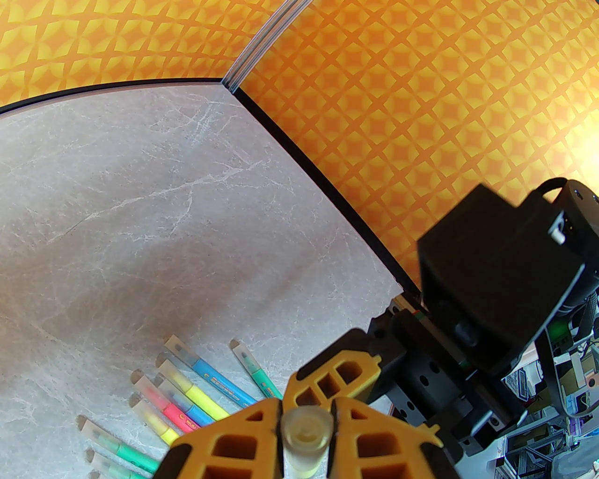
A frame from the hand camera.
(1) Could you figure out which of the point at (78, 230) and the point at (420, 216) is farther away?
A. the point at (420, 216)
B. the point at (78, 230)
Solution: A. the point at (420, 216)
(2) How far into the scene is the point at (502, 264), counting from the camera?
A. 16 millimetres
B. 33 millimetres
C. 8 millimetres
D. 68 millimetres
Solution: D. 68 millimetres
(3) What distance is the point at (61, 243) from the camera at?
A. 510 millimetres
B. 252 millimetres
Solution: B. 252 millimetres
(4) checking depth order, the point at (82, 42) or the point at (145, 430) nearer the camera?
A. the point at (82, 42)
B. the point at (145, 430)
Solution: B. the point at (145, 430)
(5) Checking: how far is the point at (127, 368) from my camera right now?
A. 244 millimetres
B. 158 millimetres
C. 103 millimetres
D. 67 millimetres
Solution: A. 244 millimetres
